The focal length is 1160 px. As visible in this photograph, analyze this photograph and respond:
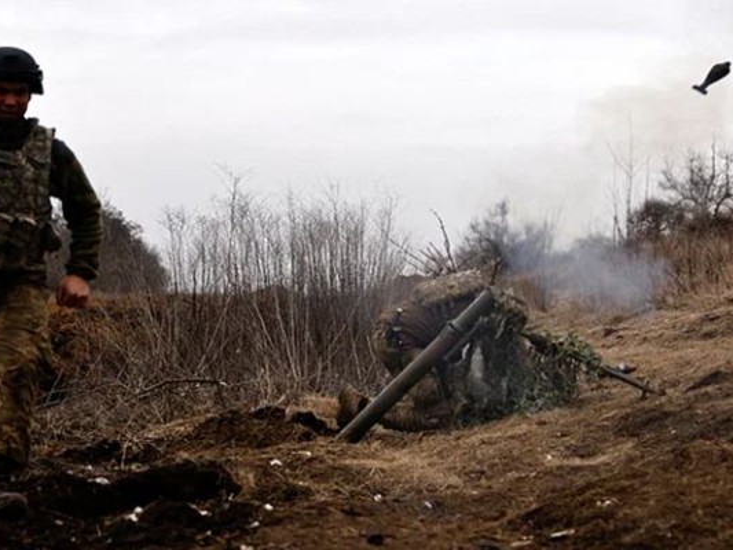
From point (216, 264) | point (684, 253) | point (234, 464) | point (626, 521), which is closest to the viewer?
point (626, 521)

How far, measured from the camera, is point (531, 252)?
52.4ft

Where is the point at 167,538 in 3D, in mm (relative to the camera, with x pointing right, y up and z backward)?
(-712, -940, -4122)

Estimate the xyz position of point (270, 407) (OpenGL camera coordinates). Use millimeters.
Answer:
(-637, -879, -7665)

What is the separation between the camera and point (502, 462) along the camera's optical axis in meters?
5.88

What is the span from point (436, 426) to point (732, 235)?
9338mm

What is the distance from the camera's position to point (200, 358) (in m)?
10.7

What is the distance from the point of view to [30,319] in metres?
4.36

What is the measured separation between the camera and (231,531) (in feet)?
14.1

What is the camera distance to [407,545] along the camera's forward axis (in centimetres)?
418

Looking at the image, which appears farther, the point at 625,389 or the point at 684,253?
the point at 684,253

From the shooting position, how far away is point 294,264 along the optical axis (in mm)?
12093

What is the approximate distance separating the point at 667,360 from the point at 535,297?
8.20m

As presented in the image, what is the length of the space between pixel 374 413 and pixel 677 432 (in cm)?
199

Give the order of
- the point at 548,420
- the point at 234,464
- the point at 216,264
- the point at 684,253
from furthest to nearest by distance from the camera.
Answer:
the point at 684,253, the point at 216,264, the point at 548,420, the point at 234,464

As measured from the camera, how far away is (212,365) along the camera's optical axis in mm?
10590

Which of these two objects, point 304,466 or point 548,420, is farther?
point 548,420

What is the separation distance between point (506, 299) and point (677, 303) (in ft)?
20.0

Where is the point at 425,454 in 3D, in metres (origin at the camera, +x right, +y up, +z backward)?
(0.33, -1.01, -6.51)

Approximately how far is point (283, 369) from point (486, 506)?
581 centimetres

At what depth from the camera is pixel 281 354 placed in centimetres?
1099

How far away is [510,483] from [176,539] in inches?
72.1
